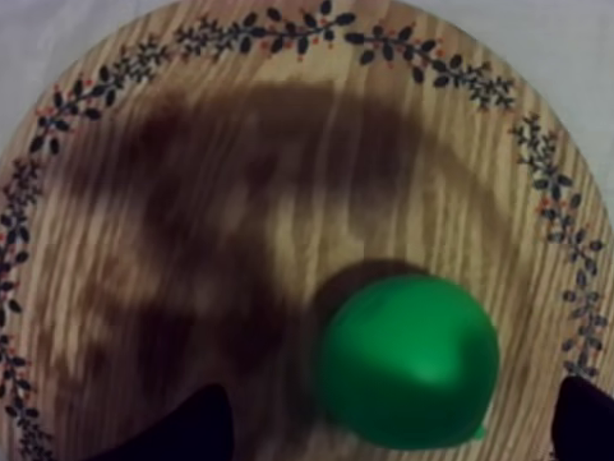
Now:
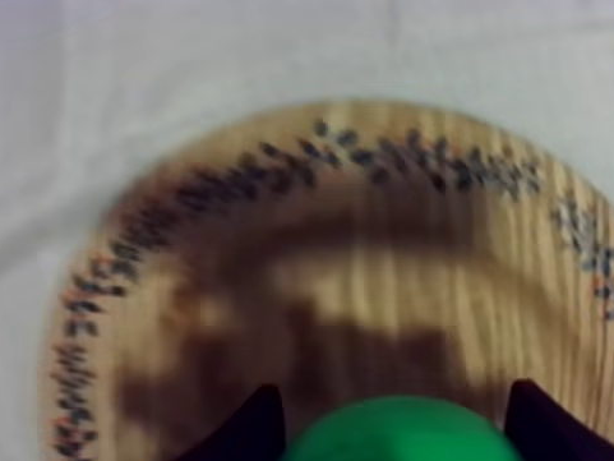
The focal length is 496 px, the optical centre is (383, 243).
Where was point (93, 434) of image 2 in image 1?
[26, 254]
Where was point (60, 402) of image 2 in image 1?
[3, 219]
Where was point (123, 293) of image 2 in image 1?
[96, 114]
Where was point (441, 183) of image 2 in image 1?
[420, 76]
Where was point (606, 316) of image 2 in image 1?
[549, 237]
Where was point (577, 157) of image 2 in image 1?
[548, 93]
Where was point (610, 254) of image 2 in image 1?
[562, 181]
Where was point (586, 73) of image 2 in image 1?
[571, 26]
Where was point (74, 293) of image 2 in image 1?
[51, 110]
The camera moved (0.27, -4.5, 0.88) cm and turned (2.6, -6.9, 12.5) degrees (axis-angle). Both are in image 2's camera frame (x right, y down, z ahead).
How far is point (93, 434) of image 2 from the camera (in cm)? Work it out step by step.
Match in image 1: (26, 254)
Lens distortion: too large to triangulate
Depth ≈ 19.6 cm
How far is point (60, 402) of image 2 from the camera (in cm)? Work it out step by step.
Match in image 1: (3, 219)
Lens distortion: too large to triangulate
Depth ≈ 19.6 cm
